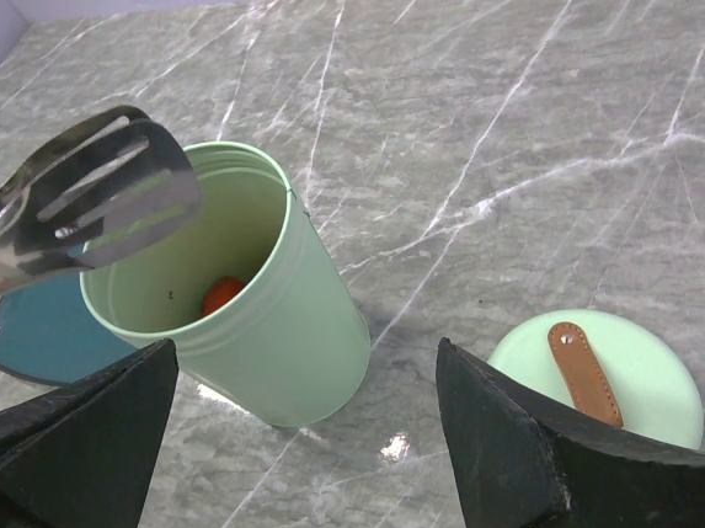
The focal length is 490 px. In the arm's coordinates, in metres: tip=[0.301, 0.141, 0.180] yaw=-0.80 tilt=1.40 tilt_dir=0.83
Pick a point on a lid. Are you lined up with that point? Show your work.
Lid: at (594, 377)
Where the gripper would land if lowered straight down: (405, 456)
Gap right in the image ≈ 0.106 m
Gap up in the image ≈ 0.026 m
Image right, in the arm's axes = (cos(yaw), sin(yaw)) = (cos(-0.80), sin(-0.80)) = (0.697, -0.717)
Image up, in the arm's axes = (-sin(yaw), cos(yaw)) = (0.717, 0.697)
Move = gap right × image right + gap up × image up = 0.106 × (0.697, -0.717) + 0.026 × (0.717, 0.697) = (0.093, -0.058) m
Target = tip + move = (0.301, 0.141) + (0.093, -0.058) = (0.394, 0.083) m
Length of the move = √(0.093² + (-0.058)²) = 0.110 m
Lined up (within 0.02 m)? 0.110 ≥ 0.02, so no
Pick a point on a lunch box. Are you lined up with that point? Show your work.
Lunch box: at (273, 332)
Where the gripper would land if lowered straight down: (405, 456)
Gap right in the image ≈ -0.034 m
Gap up in the image ≈ 0.035 m
Image right, in the arm's axes = (cos(yaw), sin(yaw)) = (cos(-0.80), sin(-0.80)) = (0.697, -0.717)
Image up, in the arm's axes = (-sin(yaw), cos(yaw)) = (0.717, 0.697)
Move = gap right × image right + gap up × image up = -0.034 × (0.697, -0.717) + 0.035 × (0.717, 0.697) = (0.001, 0.049) m
Target = tip + move = (0.301, 0.141) + (0.001, 0.049) = (0.302, 0.190) m
Length of the move = √(0.001² + 0.049²) = 0.049 m
Lined up (within 0.02 m)? 0.049 ≥ 0.02, so no
